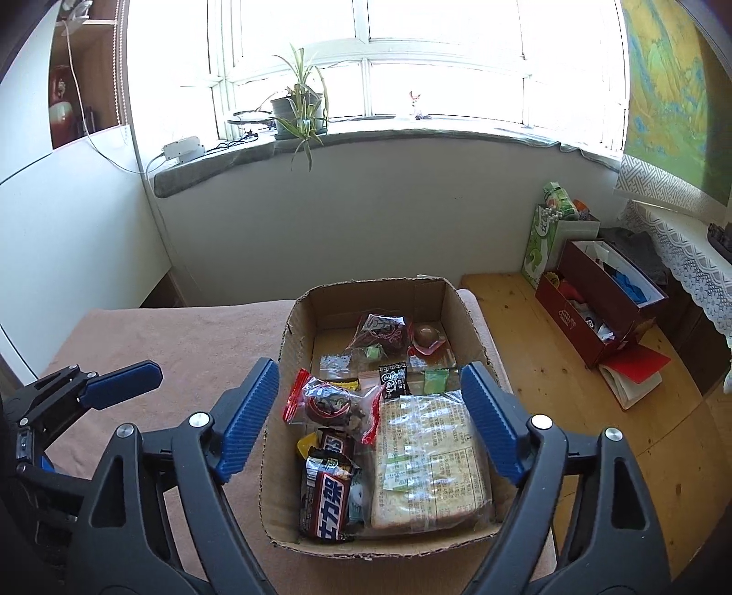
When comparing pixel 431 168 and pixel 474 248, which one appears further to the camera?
pixel 474 248

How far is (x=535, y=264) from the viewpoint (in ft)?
2.484

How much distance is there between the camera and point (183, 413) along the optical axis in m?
0.248

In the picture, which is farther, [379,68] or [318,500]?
[379,68]

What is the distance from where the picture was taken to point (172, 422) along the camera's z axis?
0.778 feet

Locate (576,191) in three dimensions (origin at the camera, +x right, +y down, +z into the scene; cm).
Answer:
(65.6, -30.6, 66.9)

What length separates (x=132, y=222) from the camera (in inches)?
23.82

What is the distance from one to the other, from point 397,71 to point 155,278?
136.1 cm

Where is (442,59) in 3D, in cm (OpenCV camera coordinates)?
(36.9, -112.4, 100.7)

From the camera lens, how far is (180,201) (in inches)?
26.39

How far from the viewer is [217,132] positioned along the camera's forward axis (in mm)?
1147

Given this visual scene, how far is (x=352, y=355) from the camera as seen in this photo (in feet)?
0.989

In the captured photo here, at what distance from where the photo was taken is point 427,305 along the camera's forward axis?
1.075 feet

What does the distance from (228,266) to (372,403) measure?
2.485ft

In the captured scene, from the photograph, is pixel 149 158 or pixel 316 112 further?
pixel 149 158

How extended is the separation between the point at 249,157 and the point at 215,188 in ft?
0.447

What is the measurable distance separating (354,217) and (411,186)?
17.1cm

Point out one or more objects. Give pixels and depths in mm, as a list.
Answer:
- red-edged bag [334, 405]: 201 mm
- chocolate bar [327, 497]: 151 mm
- flat cracker pack [428, 462]: 167 mm
- cardboard box [293, 339]: 270 mm
